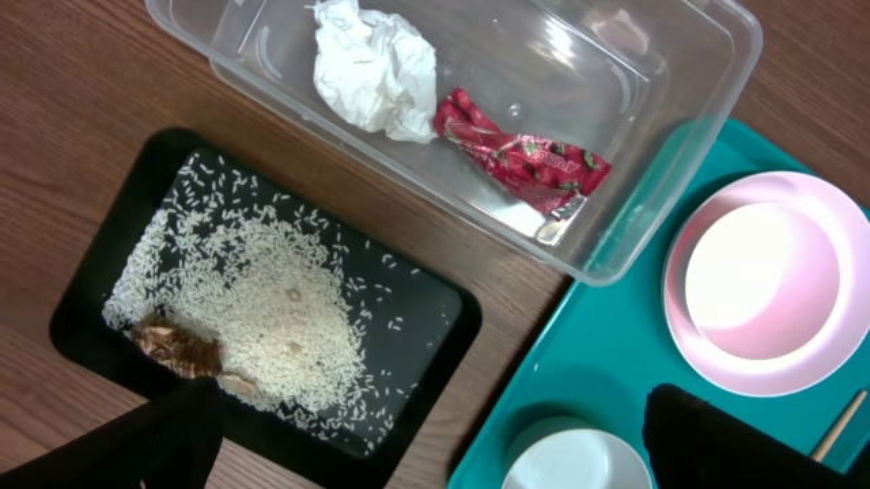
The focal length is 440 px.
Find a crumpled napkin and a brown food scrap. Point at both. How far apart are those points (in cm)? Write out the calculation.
Crumpled napkin: at (370, 68), depth ≈ 30.4 cm
Brown food scrap: at (178, 345), depth ≈ 33.3 cm
Difference across the image ≈ 24.9 cm
Depth difference = 33.3 - 30.4 = 2.9 cm
Total distance = √(difference across the image² + depth difference²) = √(24.9² + 2.9²) = 25.1 cm
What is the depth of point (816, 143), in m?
0.37
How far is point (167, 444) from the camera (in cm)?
7.6
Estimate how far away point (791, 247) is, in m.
0.35
